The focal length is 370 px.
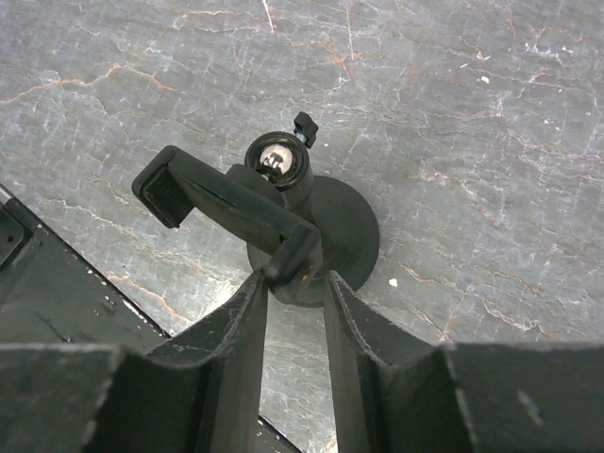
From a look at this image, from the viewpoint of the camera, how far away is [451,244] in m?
0.304

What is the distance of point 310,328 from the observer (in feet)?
0.997

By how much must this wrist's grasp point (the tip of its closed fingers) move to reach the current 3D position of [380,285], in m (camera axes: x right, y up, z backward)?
(0.068, -0.027, -0.155)

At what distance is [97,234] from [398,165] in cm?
28.7

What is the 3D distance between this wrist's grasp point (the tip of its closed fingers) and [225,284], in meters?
0.186

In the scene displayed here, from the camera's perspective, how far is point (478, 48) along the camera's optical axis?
1.113 feet

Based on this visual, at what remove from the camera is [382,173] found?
32.5 cm

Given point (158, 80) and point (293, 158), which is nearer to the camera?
point (293, 158)

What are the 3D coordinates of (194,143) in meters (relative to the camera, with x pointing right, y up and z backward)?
(-0.102, 0.081, -0.356)

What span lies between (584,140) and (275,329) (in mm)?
305

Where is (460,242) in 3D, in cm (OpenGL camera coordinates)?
(13.2, -1.2, -30.3)

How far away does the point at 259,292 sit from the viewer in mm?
122

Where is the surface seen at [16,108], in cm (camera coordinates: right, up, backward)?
(-30.7, 12.9, -39.5)

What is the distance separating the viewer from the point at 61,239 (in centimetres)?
35.3

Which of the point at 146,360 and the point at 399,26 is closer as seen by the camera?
the point at 146,360

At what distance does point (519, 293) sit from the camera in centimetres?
28.8

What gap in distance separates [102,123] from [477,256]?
379 millimetres

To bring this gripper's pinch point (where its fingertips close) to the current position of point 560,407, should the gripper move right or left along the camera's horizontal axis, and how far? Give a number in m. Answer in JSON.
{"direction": "right", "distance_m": 0.024}

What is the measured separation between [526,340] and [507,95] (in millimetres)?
210

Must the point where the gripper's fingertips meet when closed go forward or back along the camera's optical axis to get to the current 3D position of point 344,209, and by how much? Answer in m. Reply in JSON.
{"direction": "forward", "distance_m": 0.161}

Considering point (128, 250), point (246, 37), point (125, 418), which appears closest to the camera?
point (125, 418)

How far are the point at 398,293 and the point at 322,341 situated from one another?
7.4 cm

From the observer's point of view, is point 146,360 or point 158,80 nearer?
point 146,360

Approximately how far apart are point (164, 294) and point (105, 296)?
5.6 cm

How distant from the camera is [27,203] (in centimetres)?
36.7

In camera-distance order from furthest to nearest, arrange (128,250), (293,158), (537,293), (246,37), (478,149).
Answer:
(246,37) → (128,250) → (478,149) → (537,293) → (293,158)

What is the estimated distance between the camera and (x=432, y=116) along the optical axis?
330 mm
